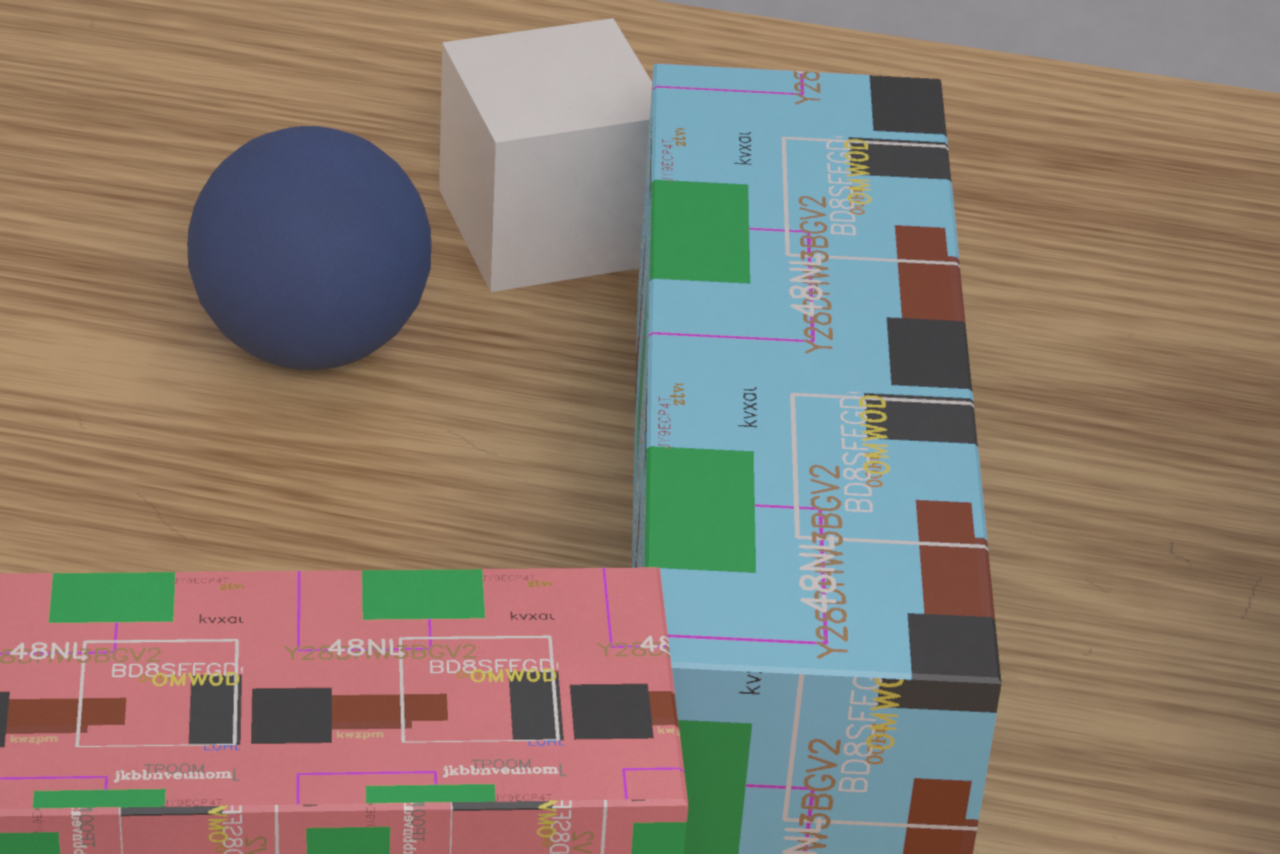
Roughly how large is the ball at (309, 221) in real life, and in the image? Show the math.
True size ≈ 5.6 cm
Edge pixels: (309, 126), (309, 369)
Size in pixels = 369 − 126 = 243 px
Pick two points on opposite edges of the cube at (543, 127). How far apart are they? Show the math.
True size ≈ 6.2 cm
Edge pixels: (530, 30), (565, 279)
Size in pixels = √((565 − 530)² + (279 − 30)²) = 251 px
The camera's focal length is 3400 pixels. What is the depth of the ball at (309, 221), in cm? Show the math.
Depth = focal length × true size ÷ size in pixels = 3400 × 5.6 ÷ 243 = 78.4 cm
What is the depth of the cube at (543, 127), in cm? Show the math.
Depth = focal length × true size ÷ size in pixels = 3400 × 6.2 ÷ 251 = 84.0 cm
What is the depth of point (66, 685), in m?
0.57
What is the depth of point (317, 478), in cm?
77.1
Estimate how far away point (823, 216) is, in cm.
74.4
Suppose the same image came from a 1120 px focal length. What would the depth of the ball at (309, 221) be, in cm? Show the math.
Depth = focal length × true size ÷ size in pixels = 1120 × 5.6 ÷ 243 = 25.8 cm
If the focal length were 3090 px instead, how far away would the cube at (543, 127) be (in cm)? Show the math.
Depth = focal length × true size ÷ size in pixels = 3090 × 6.2 ÷ 251 = 76.3 cm
